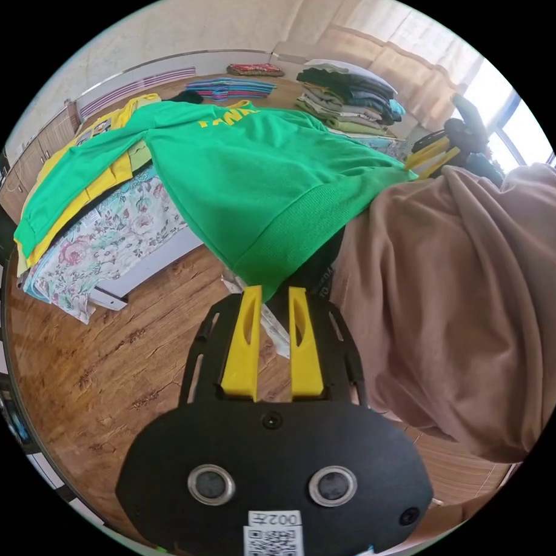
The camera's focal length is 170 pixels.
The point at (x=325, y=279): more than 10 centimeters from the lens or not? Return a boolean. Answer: true
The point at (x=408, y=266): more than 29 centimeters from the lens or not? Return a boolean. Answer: false
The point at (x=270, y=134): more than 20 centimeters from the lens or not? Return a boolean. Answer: true
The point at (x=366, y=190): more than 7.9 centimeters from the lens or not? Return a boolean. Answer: true
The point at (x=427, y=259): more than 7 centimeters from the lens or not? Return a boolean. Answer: true
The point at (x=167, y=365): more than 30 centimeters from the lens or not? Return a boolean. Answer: true
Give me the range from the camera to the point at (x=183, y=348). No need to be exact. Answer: 66 centimeters
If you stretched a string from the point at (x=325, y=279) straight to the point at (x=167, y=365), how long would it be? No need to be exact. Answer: 81 centimeters
